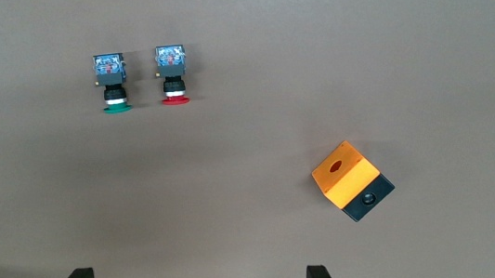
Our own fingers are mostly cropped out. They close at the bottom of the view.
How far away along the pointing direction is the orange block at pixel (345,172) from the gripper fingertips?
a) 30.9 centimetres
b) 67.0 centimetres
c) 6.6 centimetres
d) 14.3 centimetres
a
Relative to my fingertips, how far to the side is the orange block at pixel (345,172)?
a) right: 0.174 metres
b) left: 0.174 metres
a
